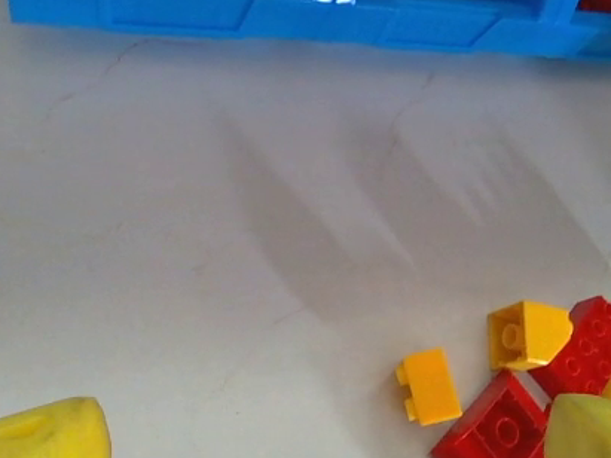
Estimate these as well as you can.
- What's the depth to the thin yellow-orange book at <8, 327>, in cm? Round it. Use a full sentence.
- I'd need a view that shows the thin yellow-orange book, and this one doesn't.
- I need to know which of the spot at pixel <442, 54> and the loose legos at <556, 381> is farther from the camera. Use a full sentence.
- Of the spot at pixel <442, 54> and the loose legos at <556, 381>, the one sitting further away is the spot at pixel <442, 54>.
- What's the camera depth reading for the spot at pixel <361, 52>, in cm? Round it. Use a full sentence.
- The picture puts the spot at pixel <361, 52> at a depth of 37 centimetres.
